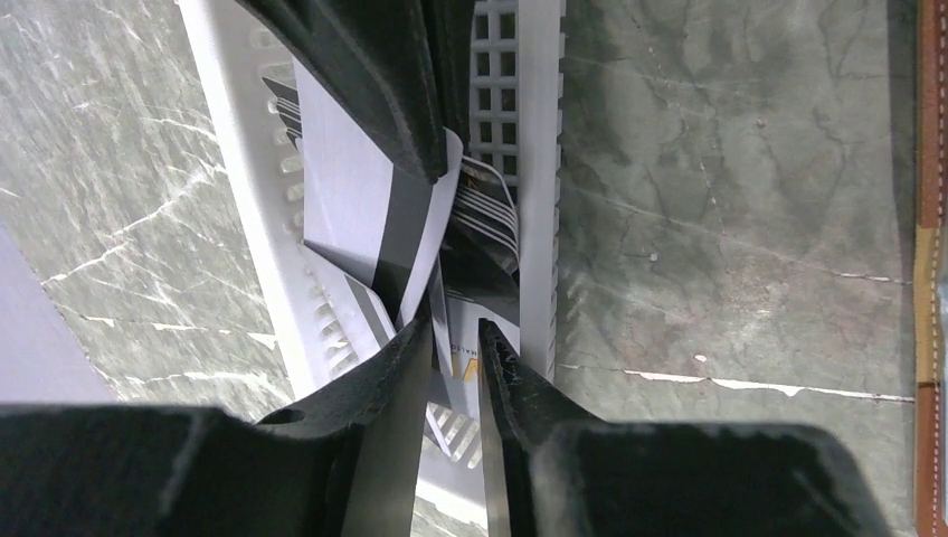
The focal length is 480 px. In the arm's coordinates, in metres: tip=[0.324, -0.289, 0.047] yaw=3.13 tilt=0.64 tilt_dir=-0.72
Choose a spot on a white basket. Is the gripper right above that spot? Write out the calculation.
White basket: at (242, 55)
Where the gripper would land: (467, 314)
Error right in the image ≈ -0.065 m
Error up in the image ≈ 0.075 m
Image right, in the arm's axes = (cos(yaw), sin(yaw)) = (cos(3.13), sin(3.13)) = (-1.000, 0.012)
Image up, in the arm's axes = (-sin(yaw), cos(yaw)) = (-0.012, -1.000)
Move = error right · image right + error up · image up = -0.065 · (-1.000, 0.012) + 0.075 · (-0.012, -1.000) = (0.064, -0.076) m
Target = tip + move = (0.324, -0.289) + (0.064, -0.076) = (0.388, -0.365) m
Length of the move = √(0.064² + (-0.076)²) = 0.099 m
Lined up (within 0.02 m)? 0.099 ≥ 0.02, so no
